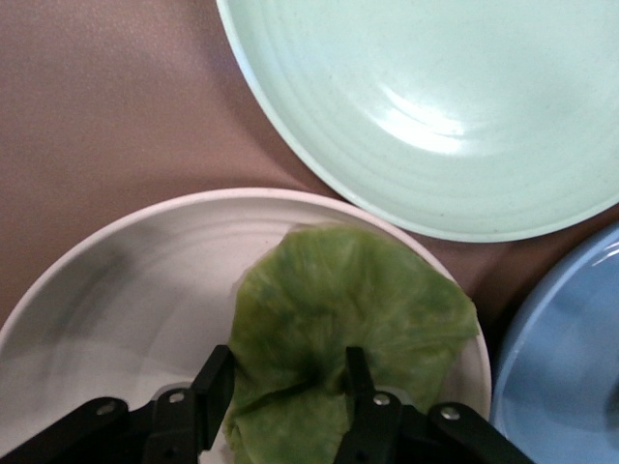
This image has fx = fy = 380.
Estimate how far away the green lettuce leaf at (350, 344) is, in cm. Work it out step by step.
True size ≈ 9.4 cm
Endpoints: (228, 344), (466, 344)
Size in the image = 466 - 228 = 238 px
Distance from the camera = focal length * true size / size in the image = 380 * 9.4 / 238 = 15.0 cm
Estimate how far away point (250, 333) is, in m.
0.147
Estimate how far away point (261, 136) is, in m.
0.147
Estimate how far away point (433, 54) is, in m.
0.141
